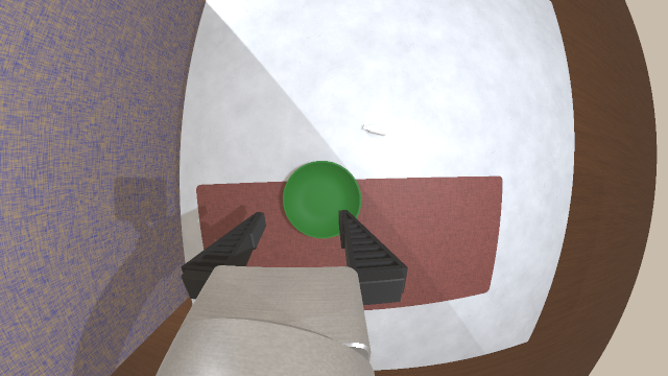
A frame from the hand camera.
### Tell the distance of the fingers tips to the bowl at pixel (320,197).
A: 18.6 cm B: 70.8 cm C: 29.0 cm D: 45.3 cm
C

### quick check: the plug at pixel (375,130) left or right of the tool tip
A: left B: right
B

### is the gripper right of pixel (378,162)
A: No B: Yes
A

